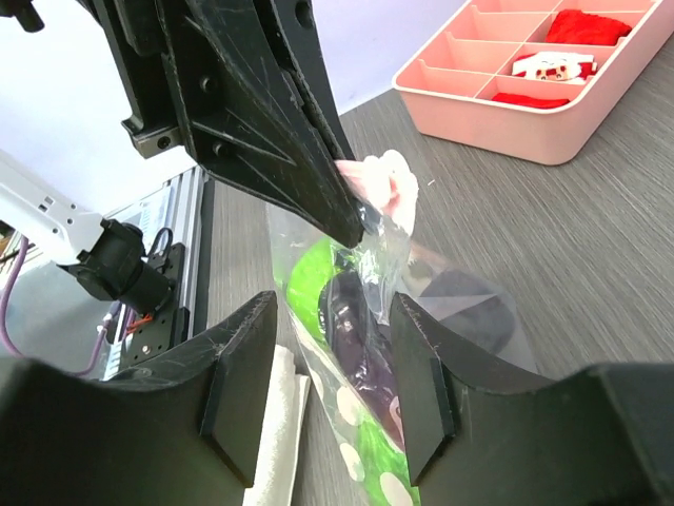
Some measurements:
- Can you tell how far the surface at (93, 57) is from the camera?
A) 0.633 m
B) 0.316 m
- A) 0.633 m
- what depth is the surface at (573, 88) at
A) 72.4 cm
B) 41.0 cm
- B) 41.0 cm
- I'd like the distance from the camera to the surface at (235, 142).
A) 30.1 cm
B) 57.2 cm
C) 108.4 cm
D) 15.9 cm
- D) 15.9 cm
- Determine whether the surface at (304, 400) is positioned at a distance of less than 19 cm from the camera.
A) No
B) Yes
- A) No
